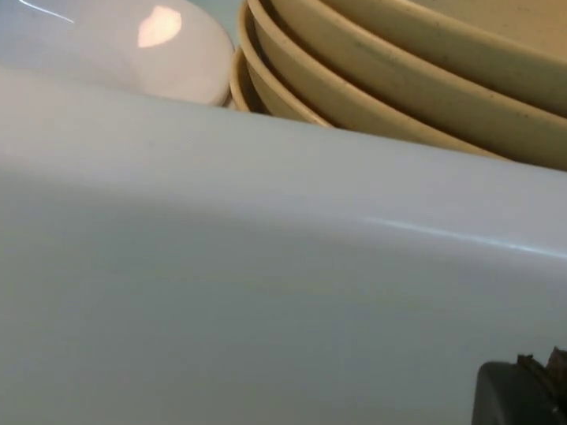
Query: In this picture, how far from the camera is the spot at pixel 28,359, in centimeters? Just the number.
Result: 18.2
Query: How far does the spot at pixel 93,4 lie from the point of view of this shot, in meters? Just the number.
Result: 0.316
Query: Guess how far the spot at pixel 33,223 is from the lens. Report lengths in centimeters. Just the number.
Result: 14.2
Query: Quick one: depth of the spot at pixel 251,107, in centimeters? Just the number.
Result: 26.4
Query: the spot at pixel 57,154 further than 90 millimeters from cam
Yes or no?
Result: yes
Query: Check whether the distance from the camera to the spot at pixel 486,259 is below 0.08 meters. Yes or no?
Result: no
